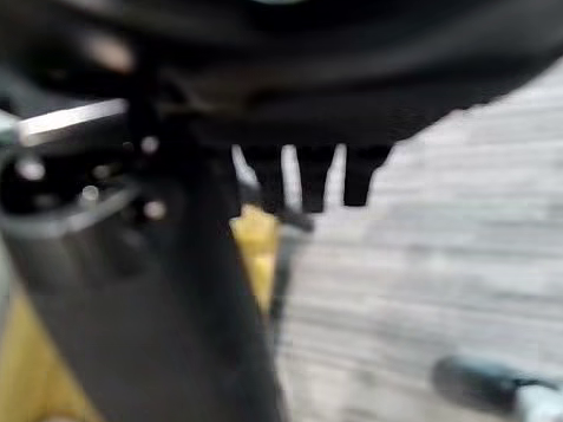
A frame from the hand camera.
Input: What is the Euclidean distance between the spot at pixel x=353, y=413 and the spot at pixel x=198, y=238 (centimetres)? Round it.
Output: ~61 cm
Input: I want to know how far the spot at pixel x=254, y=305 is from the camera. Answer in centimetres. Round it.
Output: ~8 cm
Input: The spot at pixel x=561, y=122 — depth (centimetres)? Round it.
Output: ~49 cm
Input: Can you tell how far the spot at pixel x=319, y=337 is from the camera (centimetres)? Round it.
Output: ~63 cm
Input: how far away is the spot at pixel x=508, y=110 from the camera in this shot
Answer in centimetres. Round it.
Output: ~53 cm
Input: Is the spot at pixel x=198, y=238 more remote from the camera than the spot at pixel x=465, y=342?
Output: no
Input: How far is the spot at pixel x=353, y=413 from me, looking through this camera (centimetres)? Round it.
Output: ~57 cm
